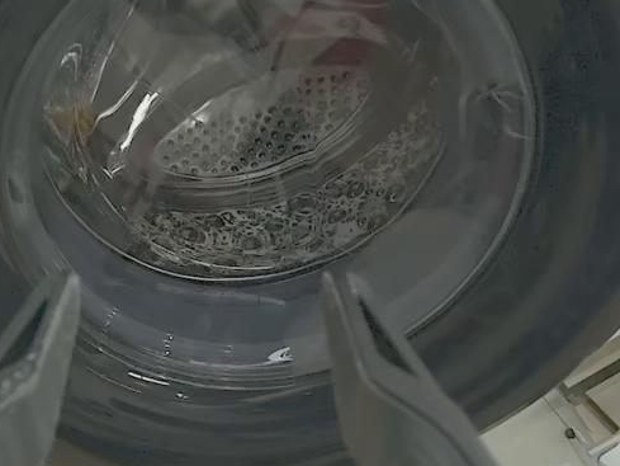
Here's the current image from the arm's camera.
1. I'd like the distance from the camera to the surface at (486,399). Answer in m. Leave out the unit.
0.459
2. How far does the surface at (277,144) lie from the point of view of this shot, in m? Leave out the unit.
0.380
3. is the surface at (146,269) behind the surface at (83,32) depth-wise
Answer yes or no.
yes
4. Taking 0.56 m as the threshold, is the surface at (339,205) beyond it from the camera? Answer yes or no.
no
5. Say the depth of the surface at (140,59). Answer in m. Leave out the unit.
0.322
6. Find the depth of the surface at (219,295). Answer in m. Leave out the unit.
0.429
